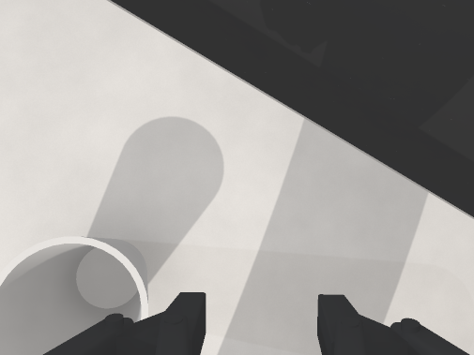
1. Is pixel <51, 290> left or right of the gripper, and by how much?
11.6cm left
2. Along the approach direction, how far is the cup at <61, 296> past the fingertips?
10.9cm
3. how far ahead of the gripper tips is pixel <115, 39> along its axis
17.7cm
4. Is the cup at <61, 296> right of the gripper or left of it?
Left
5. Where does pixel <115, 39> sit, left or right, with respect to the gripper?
Left
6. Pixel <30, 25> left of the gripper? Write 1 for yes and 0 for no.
1
